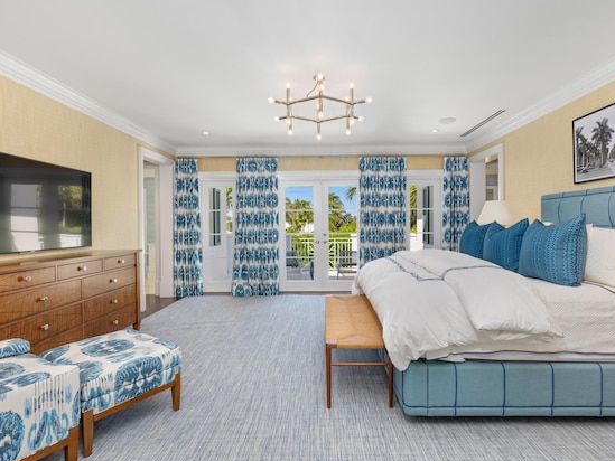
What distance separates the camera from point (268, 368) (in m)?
2.66

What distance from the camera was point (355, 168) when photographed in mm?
5423

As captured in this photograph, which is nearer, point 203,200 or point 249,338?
point 249,338

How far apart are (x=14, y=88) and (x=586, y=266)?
181 inches

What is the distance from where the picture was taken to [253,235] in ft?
17.9

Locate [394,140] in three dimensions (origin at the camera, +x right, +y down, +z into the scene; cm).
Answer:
(140, -143, 500)

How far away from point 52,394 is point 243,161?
14.2ft

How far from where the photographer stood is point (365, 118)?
393 centimetres

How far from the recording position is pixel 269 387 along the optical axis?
7.71ft

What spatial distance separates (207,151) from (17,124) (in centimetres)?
288

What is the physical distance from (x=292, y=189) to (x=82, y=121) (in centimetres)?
305

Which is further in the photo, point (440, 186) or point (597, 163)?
point (440, 186)

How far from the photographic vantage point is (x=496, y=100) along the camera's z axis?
3376 millimetres

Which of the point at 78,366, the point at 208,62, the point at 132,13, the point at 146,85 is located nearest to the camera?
the point at 78,366

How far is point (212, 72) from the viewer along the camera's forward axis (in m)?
2.80

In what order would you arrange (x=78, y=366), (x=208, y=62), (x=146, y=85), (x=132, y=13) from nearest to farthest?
(x=78, y=366), (x=132, y=13), (x=208, y=62), (x=146, y=85)

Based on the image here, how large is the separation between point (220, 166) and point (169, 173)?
2.70 feet

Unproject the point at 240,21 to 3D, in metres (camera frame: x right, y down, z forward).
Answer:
(-0.43, -1.36, 2.09)

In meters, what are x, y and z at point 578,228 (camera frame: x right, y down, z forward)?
(1.81, -0.01, 2.05)

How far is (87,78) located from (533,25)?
3.62 meters

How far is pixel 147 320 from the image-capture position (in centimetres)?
411

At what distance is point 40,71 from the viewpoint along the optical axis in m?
2.83

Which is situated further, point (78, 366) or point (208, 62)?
point (208, 62)
